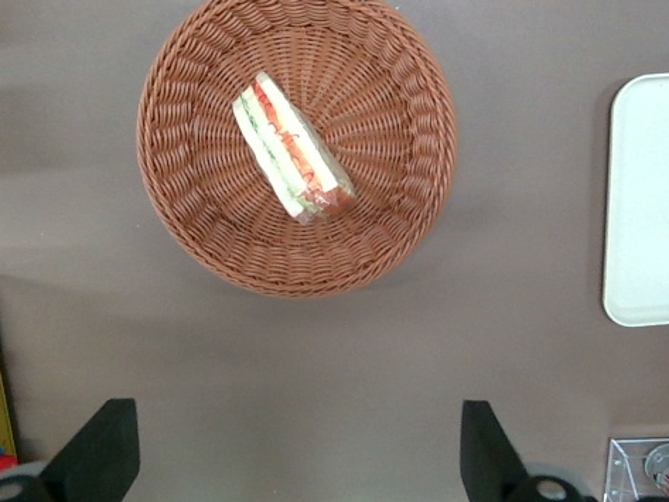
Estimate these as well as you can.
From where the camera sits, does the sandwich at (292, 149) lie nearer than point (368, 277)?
yes

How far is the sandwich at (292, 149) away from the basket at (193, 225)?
14.4 centimeters

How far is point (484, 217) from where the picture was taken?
57.0 centimeters

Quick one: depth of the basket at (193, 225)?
53.7 centimeters

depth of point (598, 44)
51.8 centimeters

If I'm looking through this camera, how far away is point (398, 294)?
59.7 centimeters

